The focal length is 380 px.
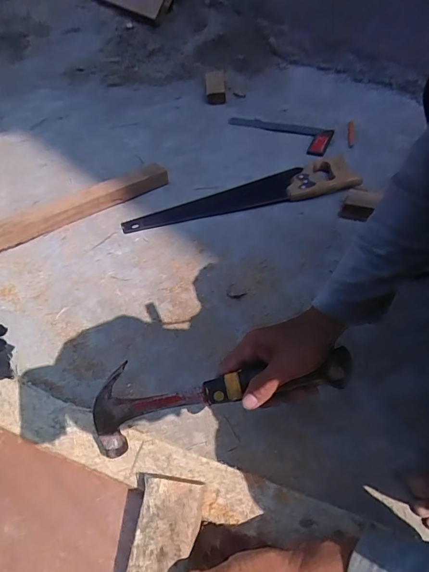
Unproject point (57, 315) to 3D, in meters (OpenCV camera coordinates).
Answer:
(-0.268, 0.050, 0.649)

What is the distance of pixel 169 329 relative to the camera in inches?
24.44

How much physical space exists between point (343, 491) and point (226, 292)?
33.6 cm

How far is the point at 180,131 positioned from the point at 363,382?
2.797 feet

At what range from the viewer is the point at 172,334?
2.010ft

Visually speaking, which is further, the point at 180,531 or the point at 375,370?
the point at 375,370

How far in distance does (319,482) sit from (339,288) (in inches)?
9.69

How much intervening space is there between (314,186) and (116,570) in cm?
74.4

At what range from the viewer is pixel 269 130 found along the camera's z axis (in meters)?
1.042

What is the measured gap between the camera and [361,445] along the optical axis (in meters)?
0.487

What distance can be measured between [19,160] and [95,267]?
0.575m

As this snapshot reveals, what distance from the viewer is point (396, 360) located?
1.870 ft

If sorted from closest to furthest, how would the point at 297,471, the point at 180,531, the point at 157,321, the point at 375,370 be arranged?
the point at 180,531
the point at 297,471
the point at 375,370
the point at 157,321

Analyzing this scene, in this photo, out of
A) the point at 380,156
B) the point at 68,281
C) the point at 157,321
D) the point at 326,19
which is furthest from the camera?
the point at 326,19

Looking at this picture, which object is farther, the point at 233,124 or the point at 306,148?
the point at 233,124

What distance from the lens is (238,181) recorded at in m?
0.892

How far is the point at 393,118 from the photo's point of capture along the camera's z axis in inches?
39.32

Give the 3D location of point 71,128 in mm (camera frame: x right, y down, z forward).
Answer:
(-439, -483, 1167)

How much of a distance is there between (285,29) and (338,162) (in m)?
0.572

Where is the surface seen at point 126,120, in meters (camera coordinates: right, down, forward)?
(-0.264, -0.494, 1.138)

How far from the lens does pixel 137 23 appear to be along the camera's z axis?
4.391 feet

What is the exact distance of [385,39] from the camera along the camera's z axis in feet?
3.304

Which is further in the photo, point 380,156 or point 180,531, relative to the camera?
point 380,156
